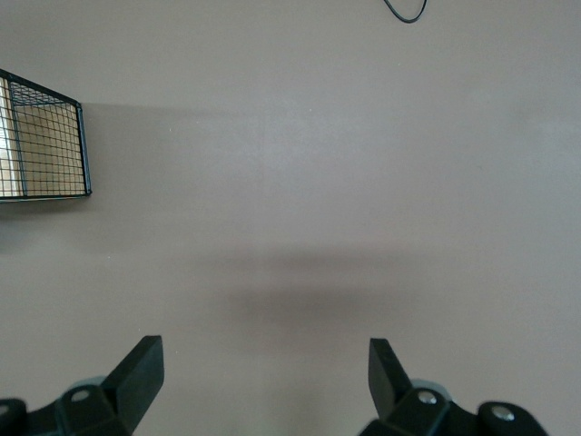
[request] Give me the range from the camera to the spot at pixel column 355, row 227.
[A] 60.2 centimeters
[B] 128.2 centimeters
[reply] A
[request] Give me the range from the camera to the spot at pixel column 36, row 231.
[A] 60.4 centimeters
[B] 20.3 centimeters
[C] 42.0 centimeters
[D] 29.2 centimeters
[reply] A
[request] Give me the range from the camera to the spot at pixel column 192, row 220.
[A] 131.9 centimeters
[B] 60.1 centimeters
[reply] B
